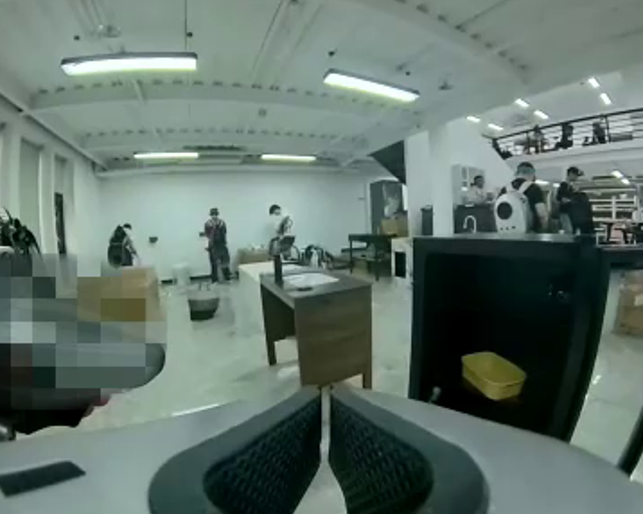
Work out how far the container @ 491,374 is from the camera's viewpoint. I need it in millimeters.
Around 578 millimeters.
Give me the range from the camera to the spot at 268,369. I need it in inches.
Around 80.1 inches.
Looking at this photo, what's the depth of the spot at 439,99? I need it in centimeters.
Around 347.5 centimeters.
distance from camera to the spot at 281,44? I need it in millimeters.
Around 2212 millimeters.
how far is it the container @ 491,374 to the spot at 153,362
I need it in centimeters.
Around 71.6 centimeters.
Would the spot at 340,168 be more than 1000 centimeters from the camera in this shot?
No.
